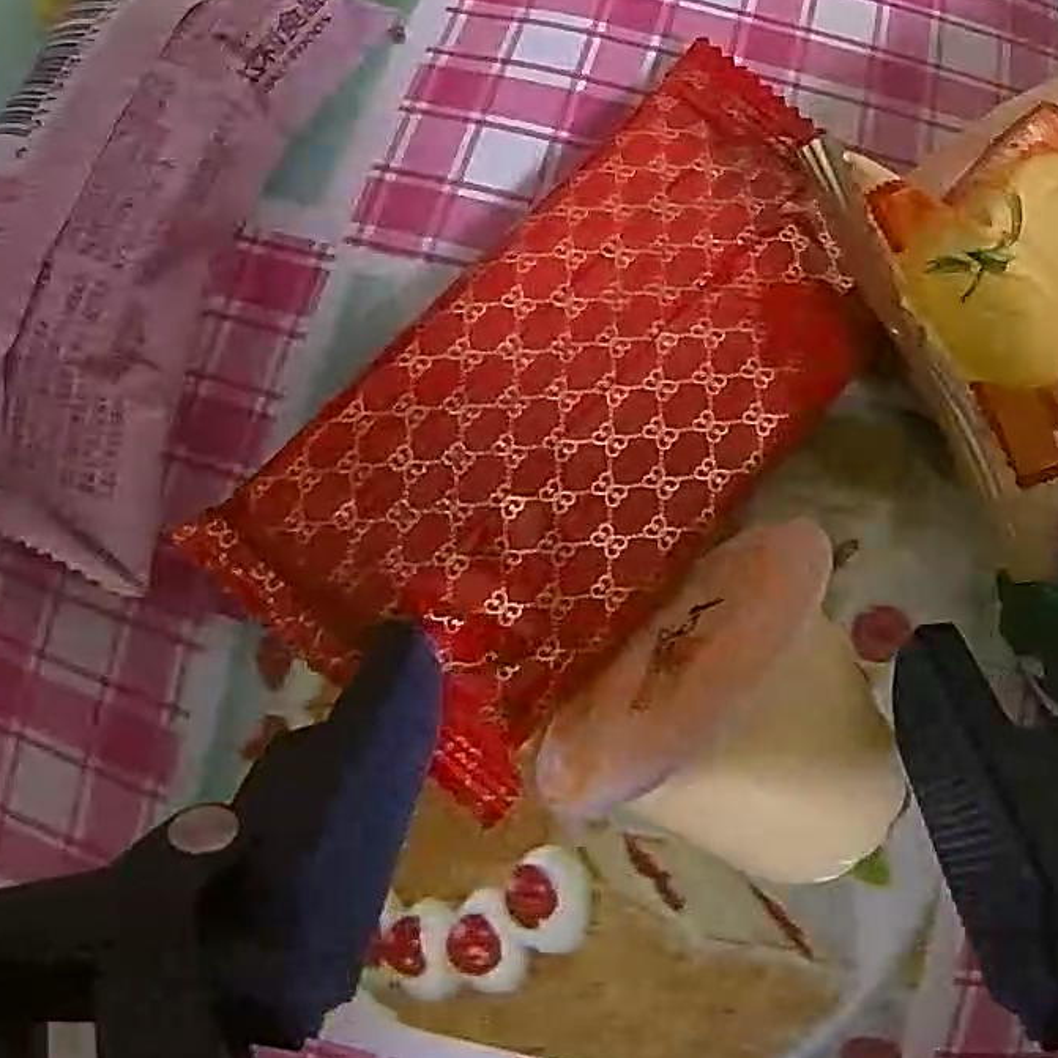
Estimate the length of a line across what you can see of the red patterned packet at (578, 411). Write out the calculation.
Real size ≈ 5.2 cm
Endpoints: (448, 295), (713, 532)
Apparent size = √((713 − 448)² + (532 − 295)²) = 356 px
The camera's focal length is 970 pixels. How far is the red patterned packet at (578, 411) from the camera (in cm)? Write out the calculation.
Depth = focal length × real size ÷ apparent size = 970 × 5.2 ÷ 356 = 14.2 cm
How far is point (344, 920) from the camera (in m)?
0.07
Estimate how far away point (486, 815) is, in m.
0.13
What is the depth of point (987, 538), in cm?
15.1
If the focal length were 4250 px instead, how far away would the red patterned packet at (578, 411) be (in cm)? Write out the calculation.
Depth = focal length × real size ÷ apparent size = 4250 × 5.2 ÷ 356 = 62.1 cm
